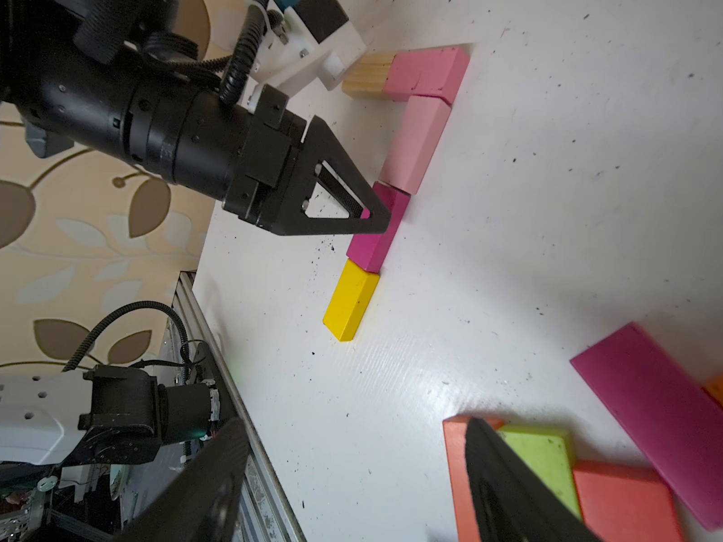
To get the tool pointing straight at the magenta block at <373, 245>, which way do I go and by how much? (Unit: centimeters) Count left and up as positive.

[-1.4, 0.0]

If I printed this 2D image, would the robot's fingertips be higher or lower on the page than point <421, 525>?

higher

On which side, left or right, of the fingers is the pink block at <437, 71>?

right

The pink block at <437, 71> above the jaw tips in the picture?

yes

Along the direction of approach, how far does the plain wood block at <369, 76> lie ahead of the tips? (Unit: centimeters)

23.1

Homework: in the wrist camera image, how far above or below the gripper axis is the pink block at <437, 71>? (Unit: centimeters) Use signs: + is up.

10.6

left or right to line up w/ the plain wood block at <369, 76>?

right

